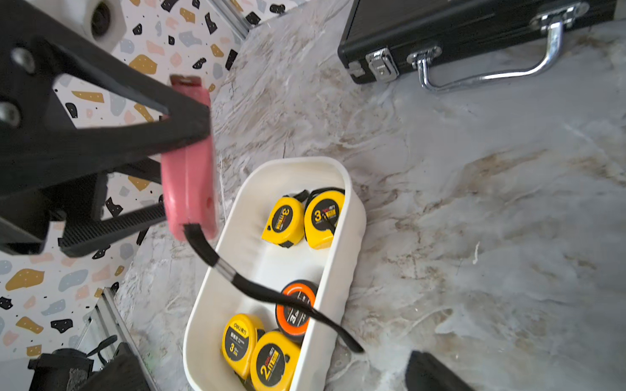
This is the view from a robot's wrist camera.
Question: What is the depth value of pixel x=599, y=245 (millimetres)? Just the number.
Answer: 215

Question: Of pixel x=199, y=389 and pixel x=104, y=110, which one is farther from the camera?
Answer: pixel x=104, y=110

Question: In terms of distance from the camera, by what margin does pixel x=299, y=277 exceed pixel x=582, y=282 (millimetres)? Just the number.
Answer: 117

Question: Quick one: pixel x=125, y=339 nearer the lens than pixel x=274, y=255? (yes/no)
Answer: no

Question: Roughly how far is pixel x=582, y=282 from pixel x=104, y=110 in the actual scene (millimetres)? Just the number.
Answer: 767

